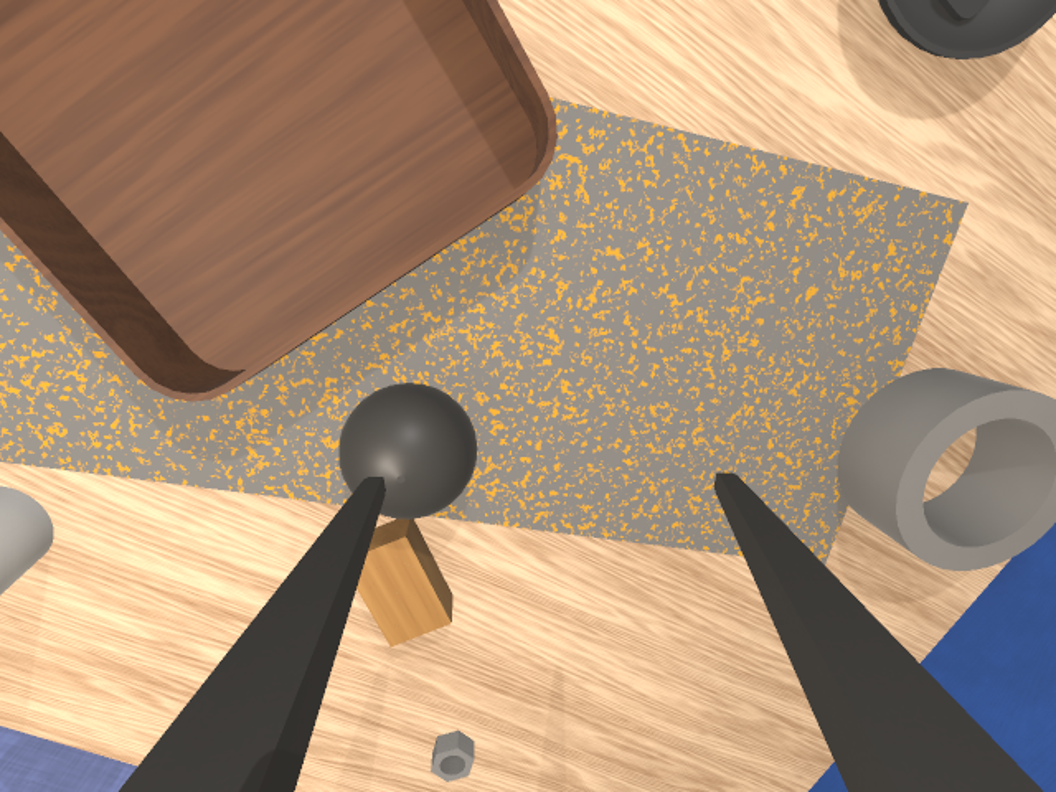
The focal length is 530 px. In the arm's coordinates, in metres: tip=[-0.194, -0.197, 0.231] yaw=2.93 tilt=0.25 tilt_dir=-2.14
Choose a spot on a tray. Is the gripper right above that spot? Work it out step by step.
Tray: pixel (253, 162)
Going straight down, the gripper lands at: (508, 349)
Error right in the image ≈ -0.117 m
Error up in the image ≈ 0.092 m
Image right, in the arm's axes = (cos(yaw), sin(yaw)) = (cos(2.93), sin(2.93)) = (-0.978, 0.210)
Image up, in the arm's axes = (-sin(yaw), cos(yaw)) = (-0.210, -0.978)
Move = error right × image right + error up × image up = -0.117 × (-0.978, 0.210) + 0.092 × (-0.210, -0.978) = (0.095, -0.115) m
New position = tip + move = (-0.194, -0.197) + (0.095, -0.115) = (-0.099, -0.312) m
Length of the move = √(0.095² + (-0.115)²) = 0.149 m
Lined up (within 0.02 m)? 0.149 ≥ 0.02, so no
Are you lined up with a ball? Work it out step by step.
Ball: pixel (410, 447)
Going straight down, the gripper lands at: (508, 349)
Error right in the image ≈ -0.047 m
Error up in the image ≈ -0.029 m
Image right, in the arm's axes = (cos(yaw), sin(yaw)) = (cos(2.93), sin(2.93)) = (-0.978, 0.210)
Image up, in the arm's axes = (-sin(yaw), cos(yaw)) = (-0.210, -0.978)
Move = error right × image right + error up × image up = -0.047 × (-0.978, 0.210) + (-0.029) × (-0.210, -0.978) = (0.052, 0.018) m
New position = tip + move = (-0.194, -0.197) + (0.052, 0.018) = (-0.142, -0.179) m
Length of the move = √(0.052² + 0.018²) = 0.055 m
Lined up (within 0.02 m)? 0.055 ≥ 0.02, so no
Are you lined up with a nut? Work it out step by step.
Nut: pixel (452, 763)
Going straight down, the gripper lands at: (508, 349)
Error right in the image ≈ -0.044 m
Error up in the image ≈ -0.284 m
Image right, in the arm's axes = (cos(yaw), sin(yaw)) = (cos(2.93), sin(2.93)) = (-0.978, 0.210)
Image up, in the arm's axes = (-sin(yaw), cos(yaw)) = (-0.210, -0.978)
Move = error right × image right + error up × image up = -0.044 × (-0.978, 0.210) + (-0.284) × (-0.210, -0.978) = (0.103, 0.269) m
New position = tip + move = (-0.194, -0.197) + (0.103, 0.269) = (-0.091, 0.072) m
Length of the move = √(0.103² + 0.269²) = 0.288 m
Lined up (within 0.02 m)? 0.288 ≥ 0.02, so no
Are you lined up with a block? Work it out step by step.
Block: pixel (403, 583)
Going straight down, the gripper lands at: (508, 349)
Error right in the image ≈ -0.062 m
Error up in the image ≈ -0.125 m
Image right, in the arm's axes = (cos(yaw), sin(yaw)) = (cos(2.93), sin(2.93)) = (-0.978, 0.210)
Image up, in the arm's axes = (-sin(yaw), cos(yaw)) = (-0.210, -0.978)
Move = error right × image right + error up × image up = -0.062 × (-0.978, 0.210) + (-0.125) × (-0.210, -0.978) = (0.087, 0.109) m
New position = tip + move = (-0.194, -0.197) + (0.087, 0.109) = (-0.107, -0.088) m
Length of the move = √(0.087² + 0.109²) = 0.139 m
Lined up (within 0.02 m)? 0.139 ≥ 0.02, so no
